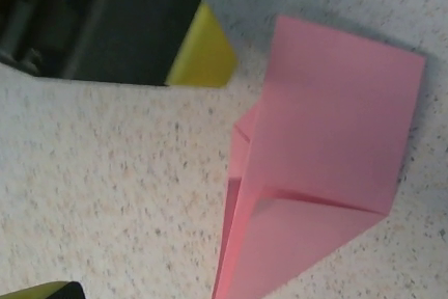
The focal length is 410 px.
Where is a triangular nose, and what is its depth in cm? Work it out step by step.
Location: (326, 128)
Edge pixels: (285, 283), (344, 32)
Size in the image = √((344 - 285)² + (283 - 32)²) = 258 px
Actual size ≈ 15.5 cm
Depth = focal length · actual size / size in the image = 410 · 15.5 / 258 = 24.6 cm
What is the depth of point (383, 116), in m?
0.248
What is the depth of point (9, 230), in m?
0.287
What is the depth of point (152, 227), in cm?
27.3
